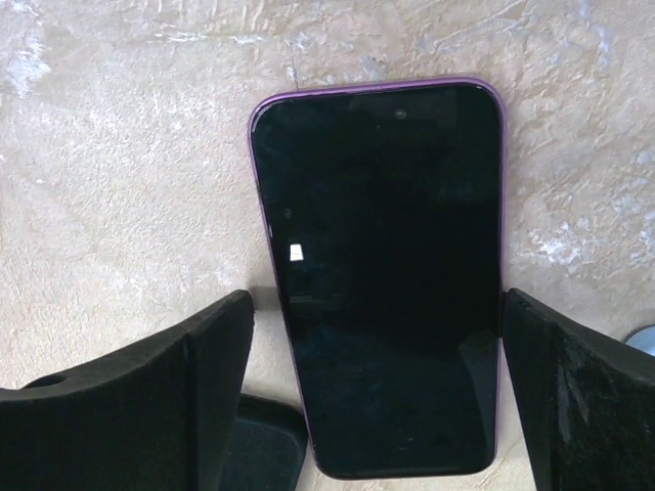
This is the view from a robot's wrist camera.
Input: Sideways adjustment for the black phone case at 268,430 in cm?
Output: Left by 4.1 centimeters.
